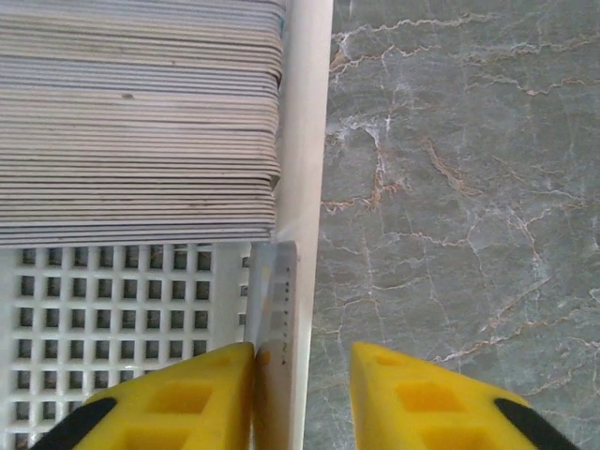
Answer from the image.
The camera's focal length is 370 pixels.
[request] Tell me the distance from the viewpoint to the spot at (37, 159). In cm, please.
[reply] The depth is 6.0 cm.
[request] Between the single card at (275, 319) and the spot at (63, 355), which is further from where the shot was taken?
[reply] The spot at (63, 355) is the more distant one.
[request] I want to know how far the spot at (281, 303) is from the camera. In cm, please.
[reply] It's roughly 8.4 cm from the lens.
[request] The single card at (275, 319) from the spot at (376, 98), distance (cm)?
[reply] It comes to 8.5 cm.
